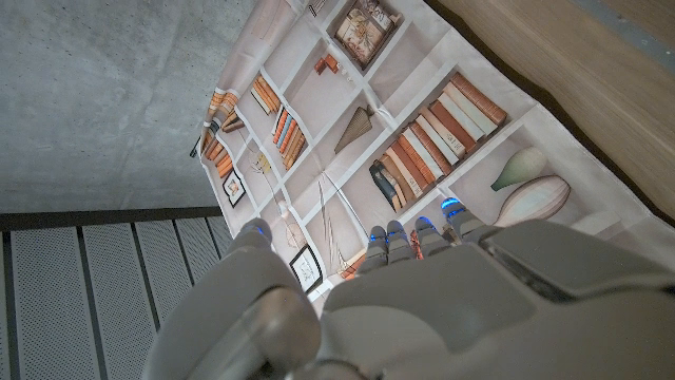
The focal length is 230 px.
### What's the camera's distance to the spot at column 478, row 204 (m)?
I'd say 0.428 metres.

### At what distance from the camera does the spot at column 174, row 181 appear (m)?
Somewhere near 1.342 metres.

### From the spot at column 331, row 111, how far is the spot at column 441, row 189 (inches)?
Close to 13.6 inches.

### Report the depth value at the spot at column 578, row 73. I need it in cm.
It's 27.5 centimetres away.

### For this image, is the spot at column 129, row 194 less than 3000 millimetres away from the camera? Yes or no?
Yes.

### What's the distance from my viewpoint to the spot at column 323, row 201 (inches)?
I'd estimate 24.7 inches.

